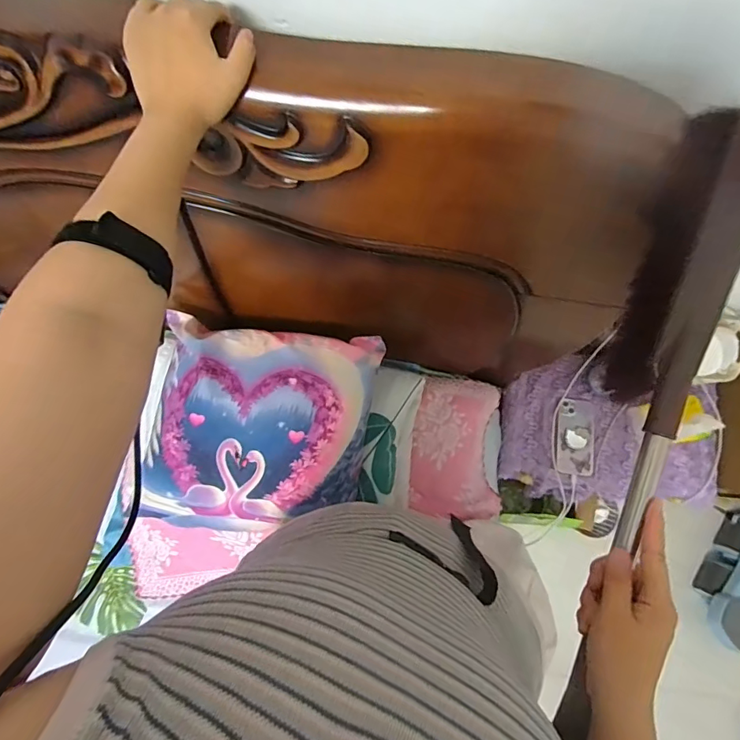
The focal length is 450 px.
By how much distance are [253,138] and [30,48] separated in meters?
0.209

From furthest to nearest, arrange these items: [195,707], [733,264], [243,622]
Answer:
[733,264]
[243,622]
[195,707]

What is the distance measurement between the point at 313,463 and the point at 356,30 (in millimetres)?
578

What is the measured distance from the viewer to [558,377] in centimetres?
101.1

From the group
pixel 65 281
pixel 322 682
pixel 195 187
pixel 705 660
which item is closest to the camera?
pixel 322 682

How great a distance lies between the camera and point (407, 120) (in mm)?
448

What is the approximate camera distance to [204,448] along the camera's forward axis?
677 mm

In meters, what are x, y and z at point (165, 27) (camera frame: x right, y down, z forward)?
(-0.174, -0.291, 0.384)

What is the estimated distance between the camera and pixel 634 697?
1.143 ft

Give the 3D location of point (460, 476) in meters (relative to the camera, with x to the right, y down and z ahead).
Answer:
(0.180, 0.212, 0.901)

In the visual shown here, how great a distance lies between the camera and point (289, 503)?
0.678 metres

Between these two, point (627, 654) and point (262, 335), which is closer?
point (627, 654)

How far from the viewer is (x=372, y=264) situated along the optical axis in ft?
2.249

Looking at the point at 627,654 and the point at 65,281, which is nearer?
the point at 65,281

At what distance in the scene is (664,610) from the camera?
1.173 ft

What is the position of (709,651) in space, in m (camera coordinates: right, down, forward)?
(1.149, 0.956, 1.532)

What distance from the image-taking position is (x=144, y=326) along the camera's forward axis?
1.016ft

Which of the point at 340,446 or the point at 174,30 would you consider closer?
the point at 174,30

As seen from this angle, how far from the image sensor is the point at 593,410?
1.005m

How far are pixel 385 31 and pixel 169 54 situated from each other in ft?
1.068

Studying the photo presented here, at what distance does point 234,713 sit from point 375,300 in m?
0.629

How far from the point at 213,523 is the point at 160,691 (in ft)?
1.849

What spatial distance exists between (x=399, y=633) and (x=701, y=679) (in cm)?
191.5
